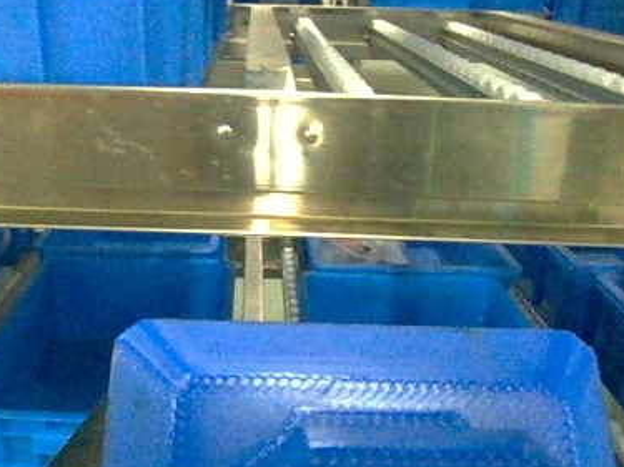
For the log: distance between pixel (591, 39) and pixel (443, 398)? Measure in millimeters. Roughly is fine.

Around 999mm

For the log: distance between pixel (183, 258) and pixel (143, 429)? Measure in millimeters. Roughly is fine.

Around 1049mm

For the log: distance between pixel (594, 333) and pixel (72, 2)? Measure in millimeters. Roughly is fine.

Around 1010mm

I'd like to know how much farther pixel (591, 39) is than pixel (165, 2) from where the camera is. Measure in millimeters. Roughly is fine.

Around 543mm

Depth to pixel (72, 2), please. Measure in millimeters. Roughly is fine.

Around 398mm

Camera distance of pixel (143, 429)? Measure in millimeters. Roughly is fine.

Around 63mm

How far from the camera would you say pixel (183, 258) is? Measure in millimeters. Roughly is fine.

Around 1093mm

